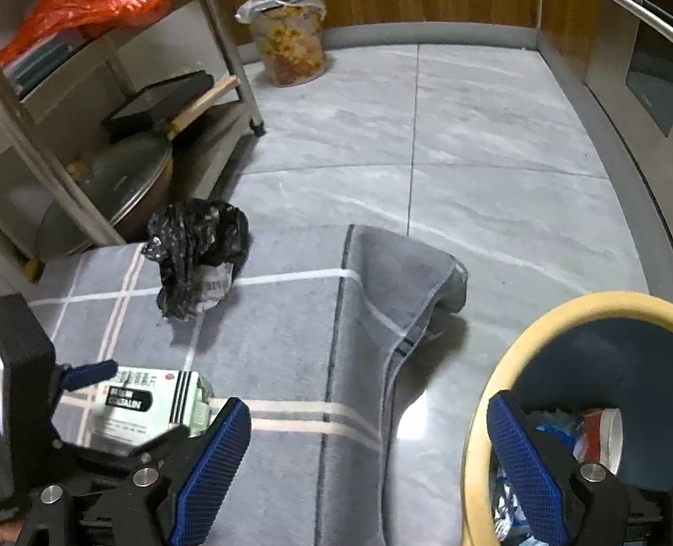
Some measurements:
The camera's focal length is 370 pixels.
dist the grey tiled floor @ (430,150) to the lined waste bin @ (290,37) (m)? 0.596 m.
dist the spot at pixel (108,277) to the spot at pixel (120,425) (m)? 0.210 m.
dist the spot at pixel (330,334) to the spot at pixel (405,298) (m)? 0.119 m.
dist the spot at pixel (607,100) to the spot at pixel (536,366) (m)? 0.717 m.
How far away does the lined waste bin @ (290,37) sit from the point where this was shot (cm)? 94.2 cm.
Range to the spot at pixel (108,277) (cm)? 40.1 cm.
